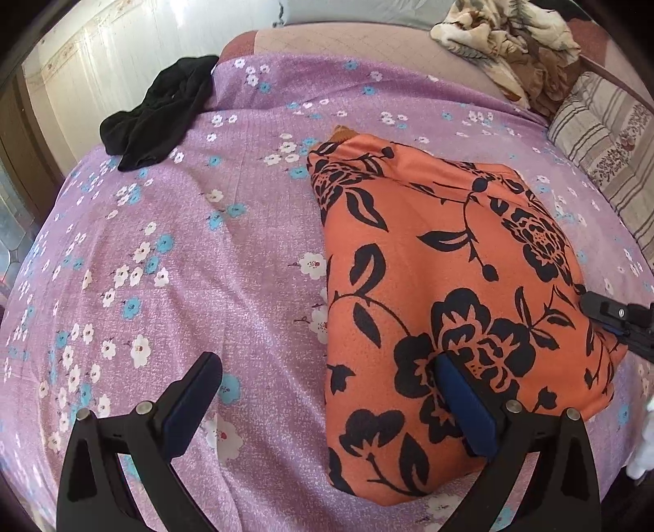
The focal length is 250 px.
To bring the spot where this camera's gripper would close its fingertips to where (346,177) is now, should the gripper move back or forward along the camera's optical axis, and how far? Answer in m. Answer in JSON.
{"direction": "forward", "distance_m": 0.026}

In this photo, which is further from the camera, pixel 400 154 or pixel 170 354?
pixel 400 154

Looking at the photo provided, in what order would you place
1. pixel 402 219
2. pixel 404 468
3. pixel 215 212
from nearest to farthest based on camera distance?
pixel 404 468, pixel 402 219, pixel 215 212

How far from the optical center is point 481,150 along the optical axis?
29.4 centimetres

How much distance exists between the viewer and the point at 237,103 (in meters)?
0.39

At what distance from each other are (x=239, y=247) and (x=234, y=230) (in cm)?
2.5

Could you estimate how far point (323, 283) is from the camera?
0.18 m

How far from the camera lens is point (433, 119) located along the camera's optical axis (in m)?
0.35

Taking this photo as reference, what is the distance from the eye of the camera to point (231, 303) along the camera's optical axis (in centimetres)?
16.8

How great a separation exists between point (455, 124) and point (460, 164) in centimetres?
25.4

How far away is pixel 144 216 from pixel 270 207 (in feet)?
0.54

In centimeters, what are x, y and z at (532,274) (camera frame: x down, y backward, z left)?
(-0.4, -11.4, -12.4)

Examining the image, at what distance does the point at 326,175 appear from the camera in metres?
0.17

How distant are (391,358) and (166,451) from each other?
89 millimetres

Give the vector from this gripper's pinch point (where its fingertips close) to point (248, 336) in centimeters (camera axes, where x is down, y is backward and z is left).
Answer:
(0.0, -2.4, 5.0)

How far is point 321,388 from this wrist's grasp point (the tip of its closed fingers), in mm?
25

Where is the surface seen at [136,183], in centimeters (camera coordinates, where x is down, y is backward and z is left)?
(-15.3, -28.8, 29.7)

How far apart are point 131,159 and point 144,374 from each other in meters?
0.40

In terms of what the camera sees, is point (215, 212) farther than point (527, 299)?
Yes

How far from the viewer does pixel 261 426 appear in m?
0.12

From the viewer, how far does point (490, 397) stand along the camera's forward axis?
66mm

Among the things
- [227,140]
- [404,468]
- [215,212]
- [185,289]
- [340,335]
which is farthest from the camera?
[227,140]

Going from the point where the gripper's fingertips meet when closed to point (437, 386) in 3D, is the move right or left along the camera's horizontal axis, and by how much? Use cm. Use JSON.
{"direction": "right", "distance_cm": 4.7}

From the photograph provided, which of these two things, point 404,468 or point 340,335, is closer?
point 404,468

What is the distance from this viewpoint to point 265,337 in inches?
5.99

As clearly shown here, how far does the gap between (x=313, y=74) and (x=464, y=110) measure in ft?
1.01

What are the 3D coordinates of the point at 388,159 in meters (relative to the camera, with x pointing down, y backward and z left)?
(-0.107, -0.197, -0.055)
